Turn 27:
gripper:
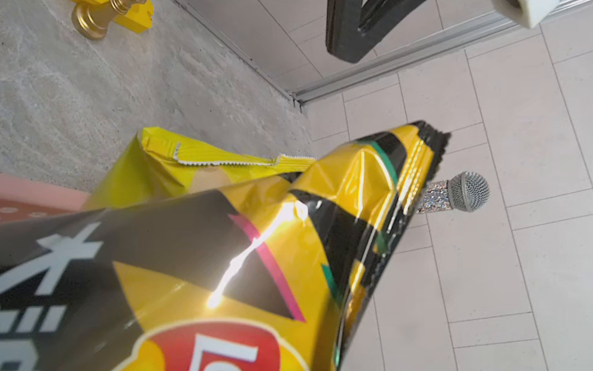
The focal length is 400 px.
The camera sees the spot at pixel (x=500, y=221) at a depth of 650 millimetres.
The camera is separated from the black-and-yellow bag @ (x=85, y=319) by 81 millimetres.
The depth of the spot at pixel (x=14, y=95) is 329 millimetres.
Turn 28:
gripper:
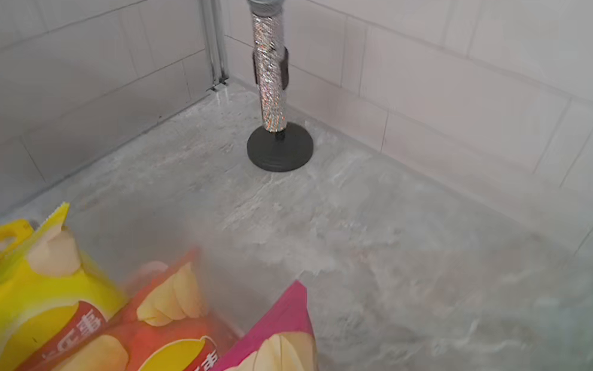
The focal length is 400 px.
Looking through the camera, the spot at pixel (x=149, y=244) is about 596 millimetres away.
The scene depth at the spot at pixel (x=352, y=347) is 469 millimetres.
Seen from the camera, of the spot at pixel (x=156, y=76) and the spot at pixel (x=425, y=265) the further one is the spot at pixel (x=156, y=76).
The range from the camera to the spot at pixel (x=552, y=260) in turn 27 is 606 millimetres.
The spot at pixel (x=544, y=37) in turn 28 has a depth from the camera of 437 millimetres.
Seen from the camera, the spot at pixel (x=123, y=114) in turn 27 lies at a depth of 421 millimetres.
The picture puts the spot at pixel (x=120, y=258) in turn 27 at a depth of 87 millimetres.
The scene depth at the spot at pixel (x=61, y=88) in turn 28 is 653 millimetres.
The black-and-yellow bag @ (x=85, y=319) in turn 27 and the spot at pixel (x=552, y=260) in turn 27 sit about 694 millimetres from each other.
